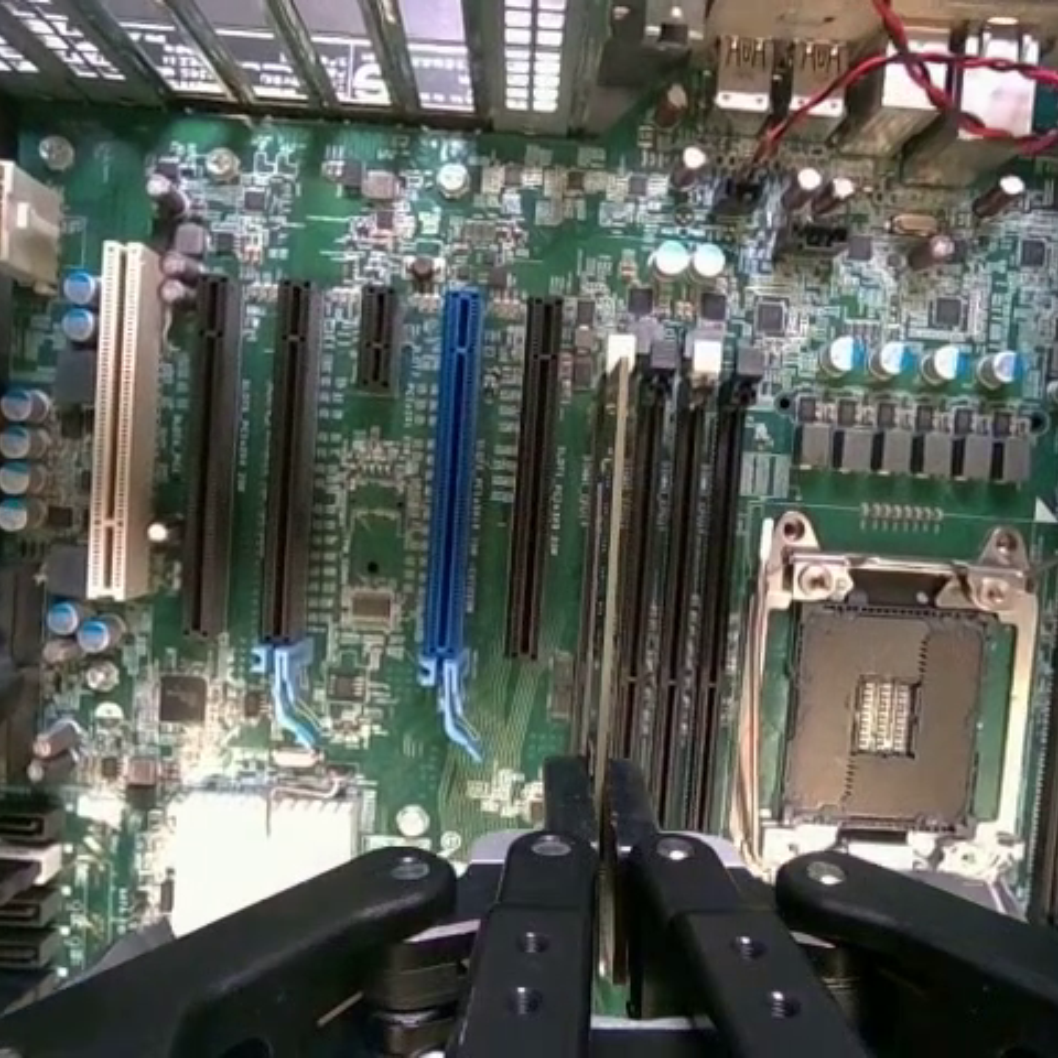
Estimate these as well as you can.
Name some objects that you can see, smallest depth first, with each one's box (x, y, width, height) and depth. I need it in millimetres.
white PCI slot: [86, 242, 77, 358], 204 mm
black expansion slot: [681, 375, 75, 456], 208 mm
blue cylindrical capacitor: [62, 269, 37, 37], 209 mm
blue cylindrical capacitor: [0, 386, 53, 37], 209 mm
blue cylindrical capacitor: [60, 306, 37, 38], 209 mm
black expansion slot: [608, 366, 64, 394], 210 mm
black RAM slot: [260, 280, 62, 364], 210 mm
black RAM slot: [355, 284, 44, 111], 211 mm
black expansion slot: [181, 276, 59, 361], 211 mm
blue cylindrical capacitor: [46, 600, 42, 37], 213 mm
blue cylindrical capacitor: [75, 615, 51, 40], 213 mm
blue expansion slot: [419, 289, 64, 474], 216 mm
black RAM slot: [505, 298, 59, 361], 218 mm
black expansion slot: [648, 386, 64, 443], 224 mm

